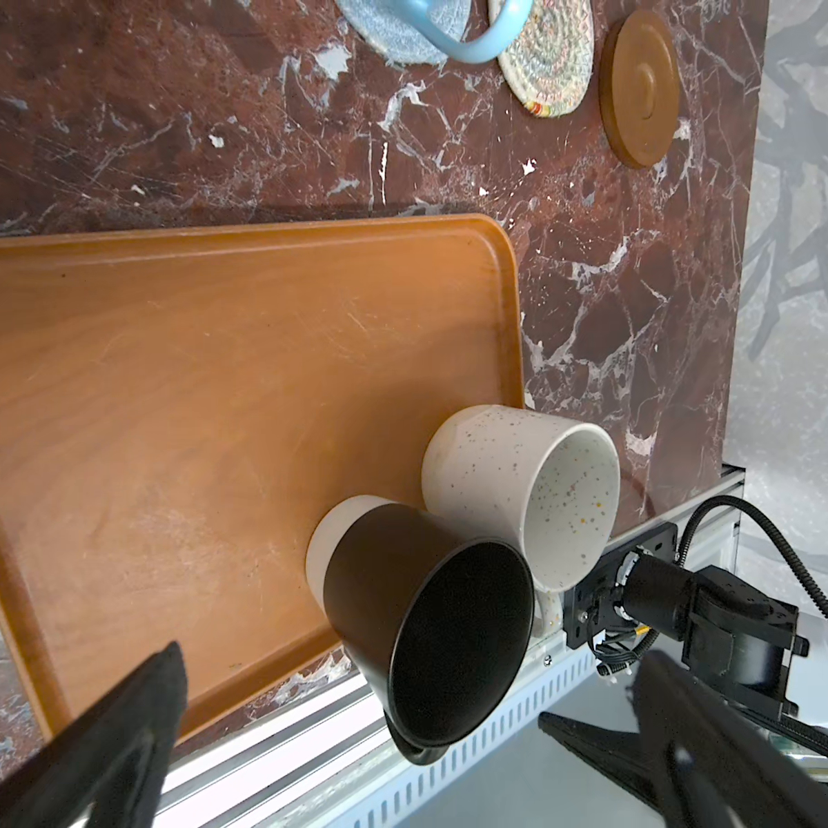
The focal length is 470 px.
Distance the end effector must still advance to draw even with the black cup near [458, 625]? I need it in cm. Round it. Leave out the unit.
12

To point the jaws dead-on at the orange-brown tray near [163, 389], how much should they move horizontally and vertically in the end effector's frame? I need it in cm. Round it.
left by 11, up by 0

I need the distance between the fingertips and the white cup near [522, 472]. I need it in cm. Round it. Leave out the unit.
15

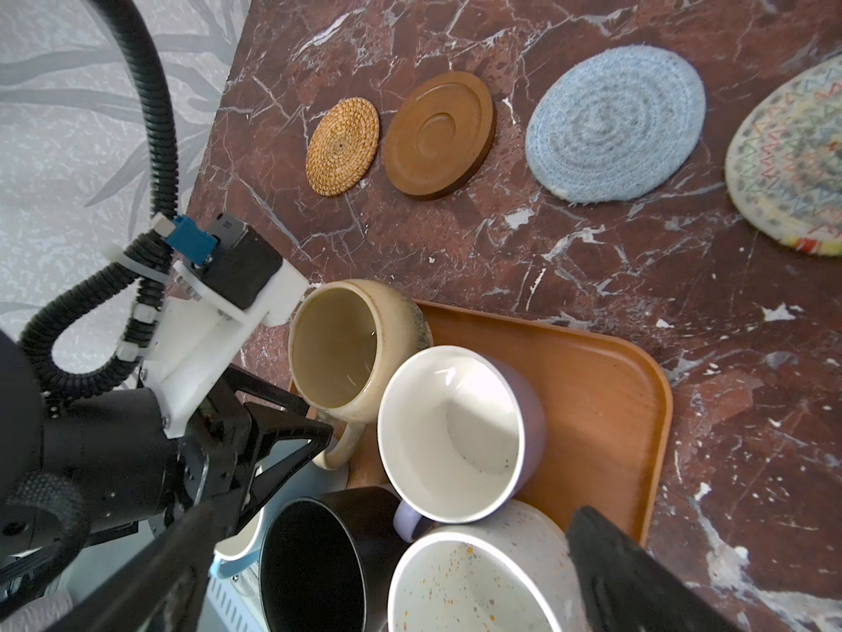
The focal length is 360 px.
Distance the end effector must still advance to draw even with the tray near [602, 387]? I need it in cm. Round it. Leave out the unit.
12

To point the jaws dead-on at the blue-grey coaster near [616, 121], how much should they move horizontally and vertically in the end effector's frame? I need it in cm. Round it.
right by 16, up by 9

I need the distance between the fingertips and the lavender cup near [461, 413]. I need it in cm. Round it. Leave out the unit.
18

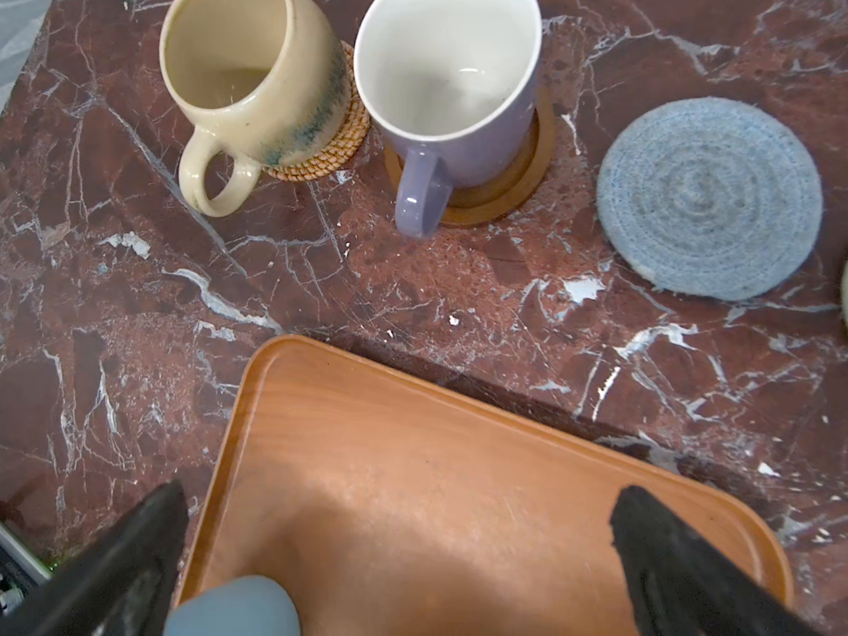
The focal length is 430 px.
Distance the end effector must still advance to draw even with the beige cup near [250, 47]? I need it in cm. Round it. Leave out the unit.
26

To point the jaws dead-on at the beige cup near [250, 47], how much should they move horizontally and vertically in the end effector's frame? I need it in cm. Round it.
left by 9, up by 8

I need the distance between the fingertips and the lavender cup near [449, 31]. I need it in cm. Round it. Leave out the unit.
22

